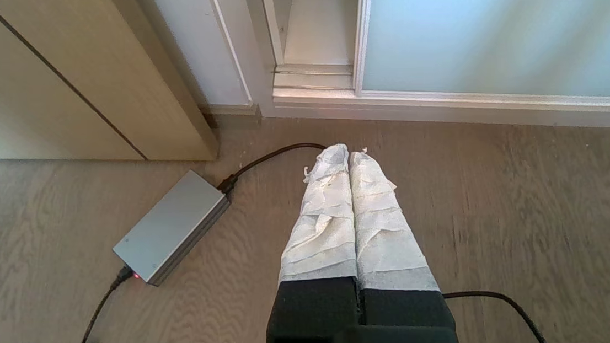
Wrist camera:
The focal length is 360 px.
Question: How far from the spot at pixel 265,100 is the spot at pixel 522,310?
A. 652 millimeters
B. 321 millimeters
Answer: A

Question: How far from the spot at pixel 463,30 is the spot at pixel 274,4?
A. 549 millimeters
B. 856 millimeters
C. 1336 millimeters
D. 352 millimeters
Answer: D

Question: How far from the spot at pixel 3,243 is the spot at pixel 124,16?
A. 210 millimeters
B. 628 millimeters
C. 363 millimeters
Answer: B

